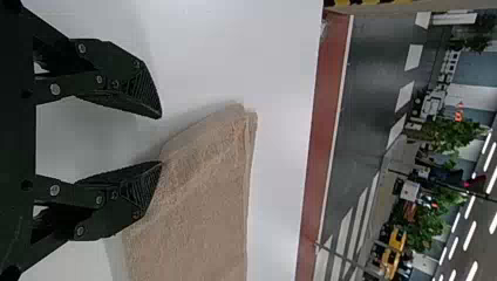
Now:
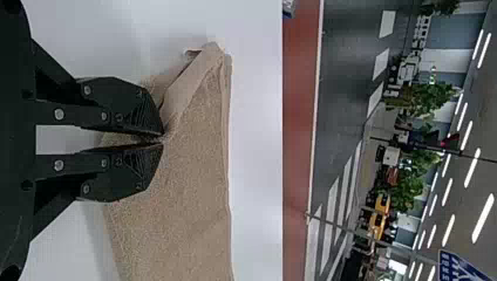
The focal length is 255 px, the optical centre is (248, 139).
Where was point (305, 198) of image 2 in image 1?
[315, 226]
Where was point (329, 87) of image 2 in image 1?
[350, 116]
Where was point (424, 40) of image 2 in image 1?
[452, 75]
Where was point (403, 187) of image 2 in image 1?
[421, 225]
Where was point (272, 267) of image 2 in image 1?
out of view
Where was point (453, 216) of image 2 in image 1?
[475, 263]
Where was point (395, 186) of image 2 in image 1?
[412, 223]
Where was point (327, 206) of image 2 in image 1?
[338, 237]
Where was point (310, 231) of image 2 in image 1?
[318, 262]
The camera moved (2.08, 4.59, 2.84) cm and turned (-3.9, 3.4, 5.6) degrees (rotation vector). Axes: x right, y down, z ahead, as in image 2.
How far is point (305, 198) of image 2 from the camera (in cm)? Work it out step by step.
Match in image 1: (315, 226)
Lens distortion: small
Corrected for the turn = (315, 226) rotated by (3.9, -3.4, -5.6) degrees = (305, 200)
Shift in y = 200 - 198 = 2 px, too small to triangulate
Depth by eye: about 357.4 cm
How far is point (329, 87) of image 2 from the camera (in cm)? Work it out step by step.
Match in image 1: (350, 116)
Lens distortion: small
Corrected for the turn = (350, 116) rotated by (3.9, -3.4, -5.6) degrees = (330, 90)
Shift in y = 90 - 87 = 3 px, too small to triangulate
Depth by eye: about 344.5 cm
